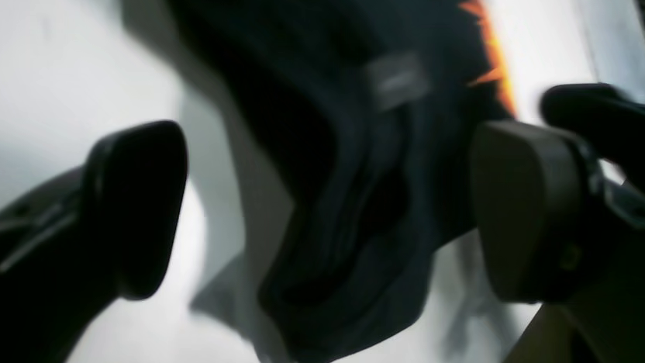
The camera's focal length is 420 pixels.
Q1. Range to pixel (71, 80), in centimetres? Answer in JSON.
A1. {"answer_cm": 13.9}

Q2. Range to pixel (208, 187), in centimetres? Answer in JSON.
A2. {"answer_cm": 16.6}

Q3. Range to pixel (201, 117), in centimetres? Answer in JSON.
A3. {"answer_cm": 16.8}

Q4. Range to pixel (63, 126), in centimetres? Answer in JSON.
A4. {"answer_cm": 13.6}

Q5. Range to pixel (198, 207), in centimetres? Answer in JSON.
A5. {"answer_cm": 16.2}

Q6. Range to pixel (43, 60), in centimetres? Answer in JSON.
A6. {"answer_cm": 13.4}

